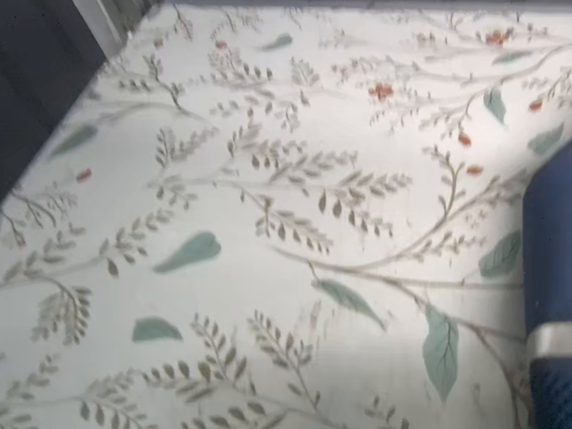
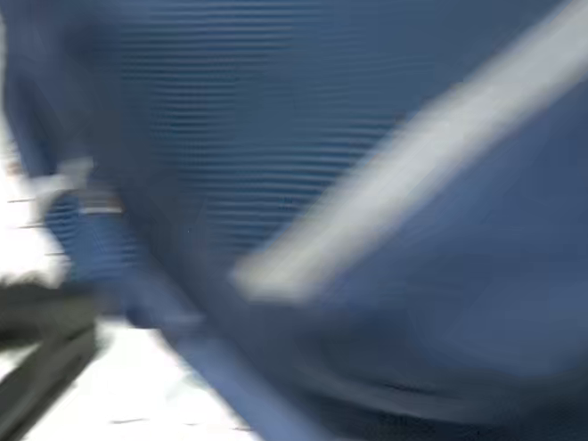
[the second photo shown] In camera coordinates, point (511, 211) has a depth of 12.3 centimeters.
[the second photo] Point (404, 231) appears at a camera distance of 12.8 centimeters.
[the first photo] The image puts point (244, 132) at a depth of 30.3 centimeters.
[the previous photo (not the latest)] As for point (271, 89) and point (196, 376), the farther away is point (271, 89).
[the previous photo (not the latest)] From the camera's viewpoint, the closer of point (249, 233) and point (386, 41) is point (249, 233).
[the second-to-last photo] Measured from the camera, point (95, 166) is 31.2 centimeters away.
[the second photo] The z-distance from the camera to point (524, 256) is 12.1 centimeters.
